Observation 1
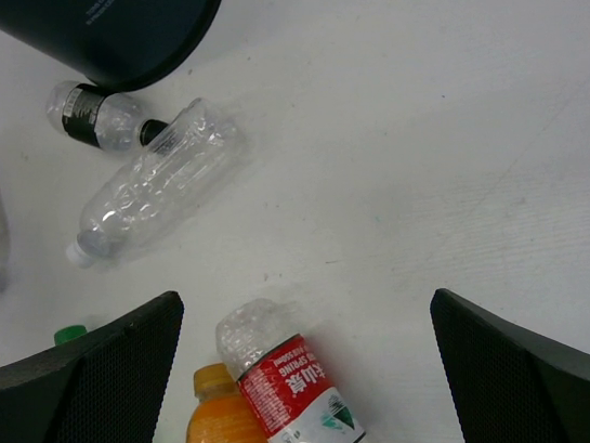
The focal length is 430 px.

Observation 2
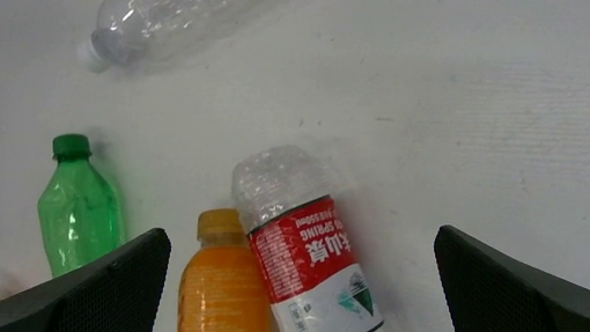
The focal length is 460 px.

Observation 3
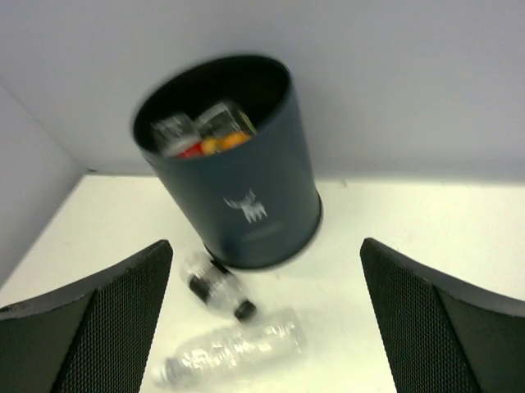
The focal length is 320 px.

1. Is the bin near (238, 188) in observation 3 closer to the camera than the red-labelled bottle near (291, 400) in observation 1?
nope
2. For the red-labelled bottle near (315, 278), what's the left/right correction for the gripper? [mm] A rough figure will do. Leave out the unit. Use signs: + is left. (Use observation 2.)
-6
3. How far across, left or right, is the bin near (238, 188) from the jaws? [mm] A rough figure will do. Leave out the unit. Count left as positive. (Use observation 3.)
36
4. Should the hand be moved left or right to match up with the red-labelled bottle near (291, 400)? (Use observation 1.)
left
